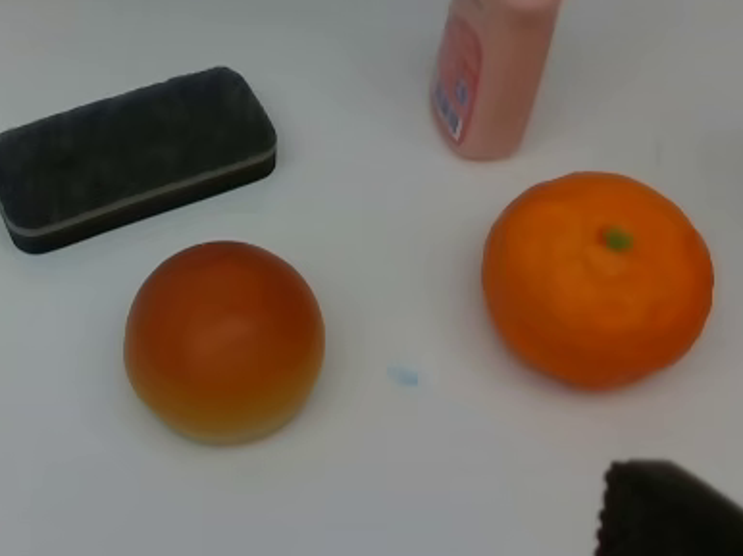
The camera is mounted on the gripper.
Question: Would nudging the camera leftward bring the fruit @ column 222, row 339 closer to the middle of the view?
Answer: yes

Question: If air were blown at the orange @ column 597, row 278 from the outside inward toward the photo's middle, which way would the orange @ column 597, row 278 be pushed, right or left?
Answer: left

Question: From the camera's view, the orange @ column 597, row 278 is not on which side of the fruit @ column 222, row 339: left or right?
Answer: left

